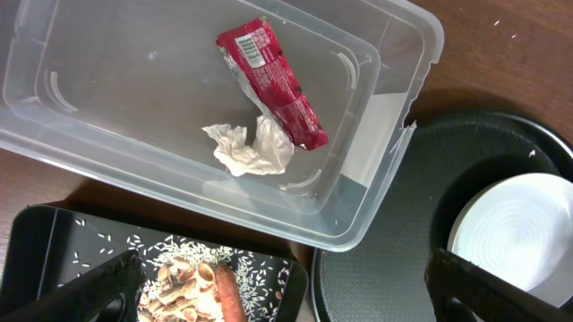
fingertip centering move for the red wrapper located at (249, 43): Left by 3.5 cm, up by 5.3 cm
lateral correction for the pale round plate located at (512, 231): Right
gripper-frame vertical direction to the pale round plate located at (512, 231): Down
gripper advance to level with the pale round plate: 21.0 cm
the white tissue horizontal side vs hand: Left
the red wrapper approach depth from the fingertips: 22.0 cm
